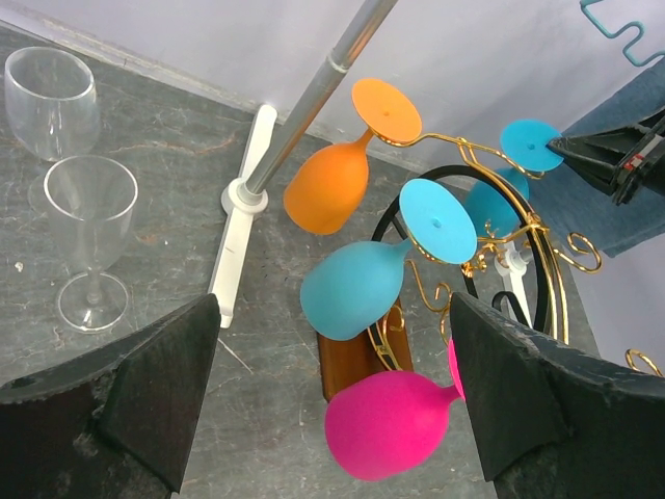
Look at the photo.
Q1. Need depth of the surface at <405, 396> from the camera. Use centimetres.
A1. The depth is 30.6 centimetres.

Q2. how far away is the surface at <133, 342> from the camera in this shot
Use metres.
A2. The surface at <133, 342> sits about 0.099 metres away.

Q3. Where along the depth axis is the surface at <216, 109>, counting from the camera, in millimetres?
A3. Estimated at 625 millimetres.

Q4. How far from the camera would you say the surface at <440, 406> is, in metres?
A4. Around 0.301 metres.

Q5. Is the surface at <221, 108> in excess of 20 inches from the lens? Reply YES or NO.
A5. YES

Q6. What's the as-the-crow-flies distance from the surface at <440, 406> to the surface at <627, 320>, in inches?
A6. I get 28.0 inches.

